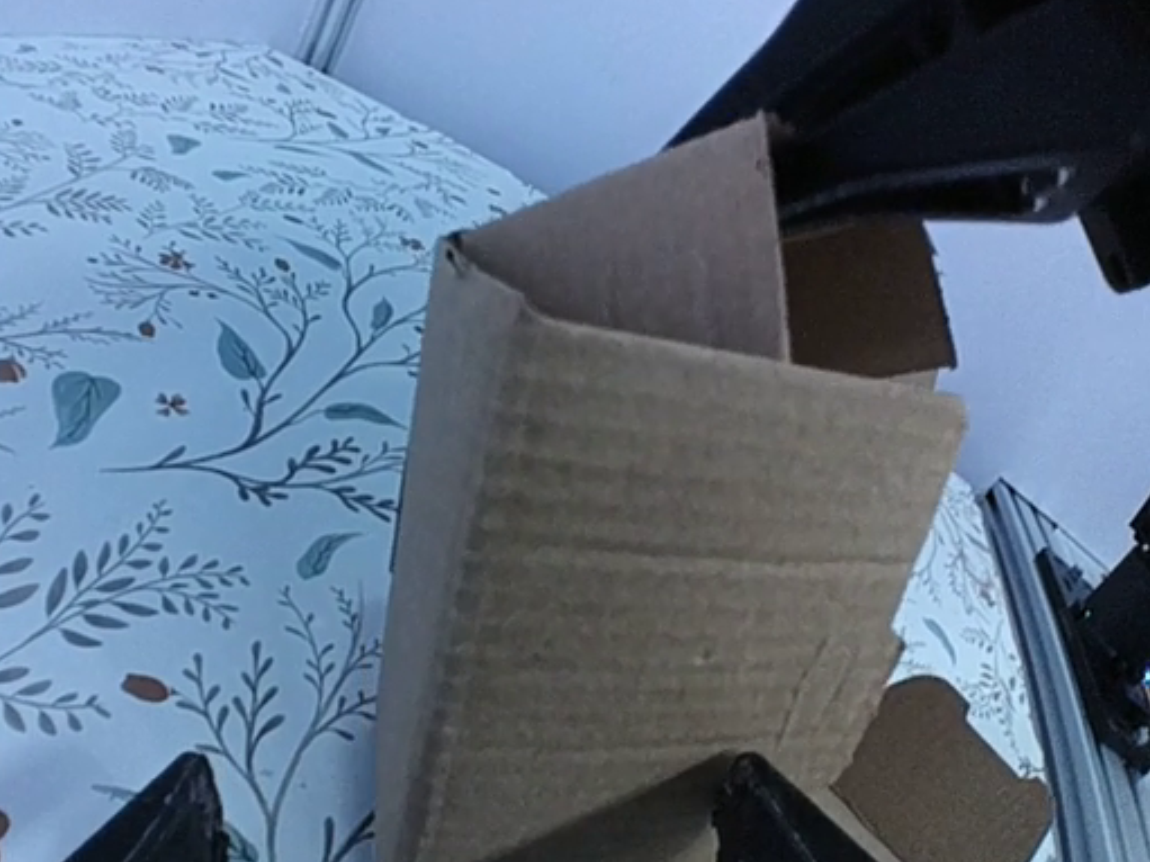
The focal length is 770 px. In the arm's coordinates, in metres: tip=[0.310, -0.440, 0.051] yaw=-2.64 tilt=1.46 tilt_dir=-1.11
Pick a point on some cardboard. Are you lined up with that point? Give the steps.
Cardboard: at (667, 521)
Spot straight below the gripper: (471, 804)
Gap right in the picture ≈ 0.002 m
Gap up in the picture ≈ 0.009 m
Picture right, in the arm's axes = (cos(yaw), sin(yaw)) = (cos(-2.64), sin(-2.64)) = (-0.877, -0.481)
Picture up, in the arm's axes = (-sin(yaw), cos(yaw)) = (0.481, -0.877)
Move = gap right × picture right + gap up × picture up = 0.002 × (-0.877, -0.481) + 0.009 × (0.481, -0.877) = (0.003, -0.009) m
New position = tip + move = (0.310, -0.440) + (0.003, -0.009) = (0.313, -0.449) m
Distance to move = √(0.003² + (-0.009)²) = 0.009 m
Lined up (within 0.02 m)? 0.009 < 0.02, so yes
